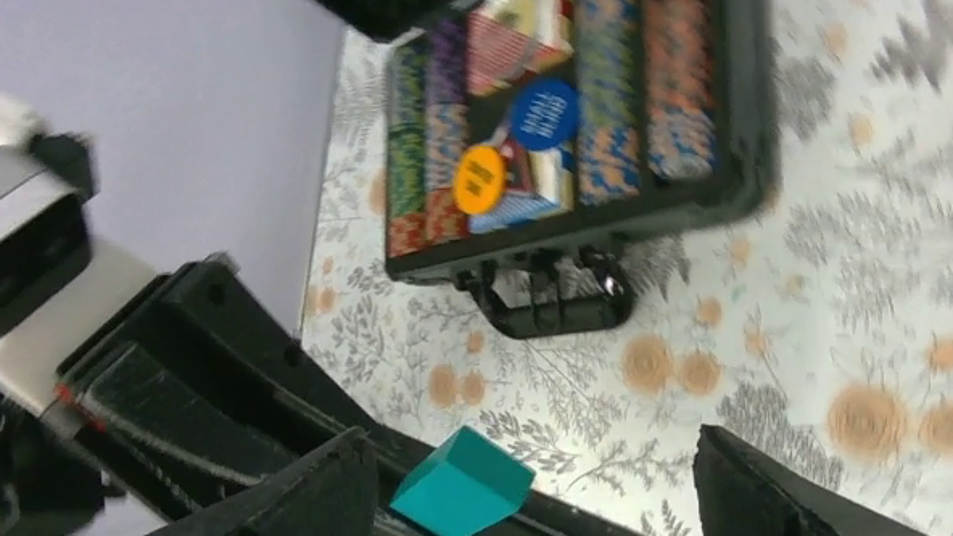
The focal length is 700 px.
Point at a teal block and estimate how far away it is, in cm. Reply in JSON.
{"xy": [467, 486], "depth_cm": 19.5}
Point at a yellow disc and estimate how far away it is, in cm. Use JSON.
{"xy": [482, 176], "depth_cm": 48.6}
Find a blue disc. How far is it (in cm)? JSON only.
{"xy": [543, 119], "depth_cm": 45.6}
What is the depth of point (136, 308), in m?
0.230
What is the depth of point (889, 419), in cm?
36.9
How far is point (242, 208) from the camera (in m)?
0.798
